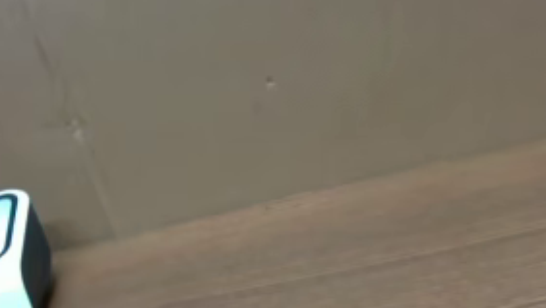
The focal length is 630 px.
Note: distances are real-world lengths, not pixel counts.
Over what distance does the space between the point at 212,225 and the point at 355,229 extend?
155 mm

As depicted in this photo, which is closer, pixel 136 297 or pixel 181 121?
pixel 136 297

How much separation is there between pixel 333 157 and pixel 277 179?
0.060 meters

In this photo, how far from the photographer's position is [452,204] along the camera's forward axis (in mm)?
539

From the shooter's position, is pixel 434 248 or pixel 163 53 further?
pixel 163 53

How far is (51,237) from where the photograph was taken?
64.8 centimetres

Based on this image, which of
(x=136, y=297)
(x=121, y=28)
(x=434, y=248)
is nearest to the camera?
(x=434, y=248)

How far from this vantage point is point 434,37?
58.9cm

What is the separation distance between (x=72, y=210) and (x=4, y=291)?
0.166m

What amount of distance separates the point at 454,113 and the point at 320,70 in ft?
0.448

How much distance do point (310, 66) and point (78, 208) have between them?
0.896 feet

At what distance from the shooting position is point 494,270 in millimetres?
431

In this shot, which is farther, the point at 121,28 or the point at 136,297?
the point at 121,28

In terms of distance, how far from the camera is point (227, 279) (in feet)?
1.680

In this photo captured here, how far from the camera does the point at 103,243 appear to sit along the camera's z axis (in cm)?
64.6

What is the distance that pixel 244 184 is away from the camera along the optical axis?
63.3cm

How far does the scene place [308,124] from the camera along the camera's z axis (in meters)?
0.614

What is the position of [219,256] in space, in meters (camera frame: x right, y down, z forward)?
(-0.047, 0.092, 0.553)

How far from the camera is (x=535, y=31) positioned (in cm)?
58.9

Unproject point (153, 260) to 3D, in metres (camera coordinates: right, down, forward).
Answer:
(-0.111, 0.100, 0.581)

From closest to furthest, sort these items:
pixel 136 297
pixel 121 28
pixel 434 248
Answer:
pixel 434 248
pixel 136 297
pixel 121 28

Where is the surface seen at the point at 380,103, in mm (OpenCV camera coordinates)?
(103, -47, 608)

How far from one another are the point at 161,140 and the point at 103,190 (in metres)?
0.081
